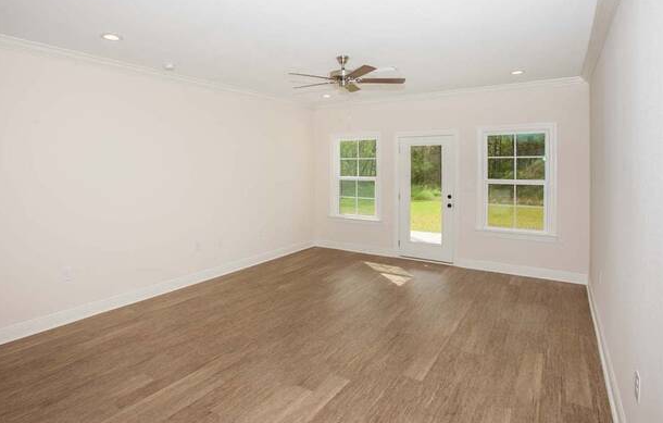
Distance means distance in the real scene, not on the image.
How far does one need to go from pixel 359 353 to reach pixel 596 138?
3192mm

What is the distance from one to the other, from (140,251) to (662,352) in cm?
463

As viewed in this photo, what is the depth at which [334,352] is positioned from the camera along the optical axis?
10.6ft

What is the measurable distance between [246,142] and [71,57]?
245 cm

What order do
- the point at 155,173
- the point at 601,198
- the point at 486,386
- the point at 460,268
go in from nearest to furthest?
the point at 486,386 → the point at 601,198 → the point at 155,173 → the point at 460,268

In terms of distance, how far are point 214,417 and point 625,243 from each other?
2.65 metres

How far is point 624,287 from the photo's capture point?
2.32m

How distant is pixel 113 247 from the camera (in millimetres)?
4308

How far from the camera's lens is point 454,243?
234 inches

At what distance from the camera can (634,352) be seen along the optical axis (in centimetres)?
199

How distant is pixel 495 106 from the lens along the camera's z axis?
5.48 metres

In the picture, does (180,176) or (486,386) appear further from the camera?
(180,176)

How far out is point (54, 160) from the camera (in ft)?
12.4

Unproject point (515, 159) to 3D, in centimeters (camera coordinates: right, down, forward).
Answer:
(253, -72, 542)

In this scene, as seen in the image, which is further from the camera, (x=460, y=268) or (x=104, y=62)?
(x=460, y=268)

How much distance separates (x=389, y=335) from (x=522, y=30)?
2.85 meters

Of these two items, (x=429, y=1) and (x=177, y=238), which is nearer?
(x=429, y=1)

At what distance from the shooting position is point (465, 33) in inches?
132

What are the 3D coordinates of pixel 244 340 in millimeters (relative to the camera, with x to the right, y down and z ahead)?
(-766, 1135, 3469)

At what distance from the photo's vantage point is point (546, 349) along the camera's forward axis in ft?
10.7

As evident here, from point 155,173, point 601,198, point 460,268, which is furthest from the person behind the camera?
point 460,268

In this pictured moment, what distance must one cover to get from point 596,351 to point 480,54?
9.47 ft

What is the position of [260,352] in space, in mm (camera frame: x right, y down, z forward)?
(-583, 1160, 3245)
